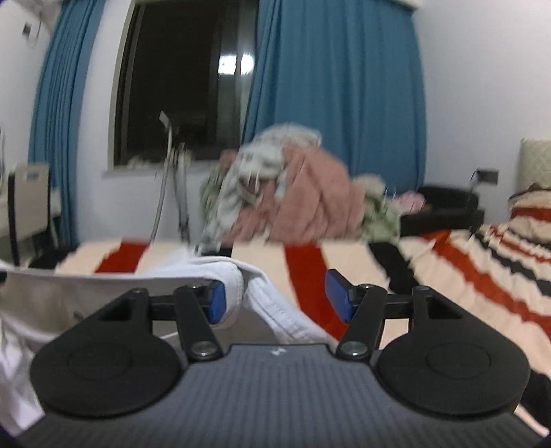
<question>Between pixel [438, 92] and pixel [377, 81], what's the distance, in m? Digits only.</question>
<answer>0.52</answer>
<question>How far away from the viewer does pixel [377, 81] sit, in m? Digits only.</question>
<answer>1.68</answer>
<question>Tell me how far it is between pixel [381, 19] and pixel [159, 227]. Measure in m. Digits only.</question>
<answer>2.38</answer>
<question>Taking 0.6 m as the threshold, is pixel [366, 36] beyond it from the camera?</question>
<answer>Yes.</answer>
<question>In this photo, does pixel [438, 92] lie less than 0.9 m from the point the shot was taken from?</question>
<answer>No.</answer>
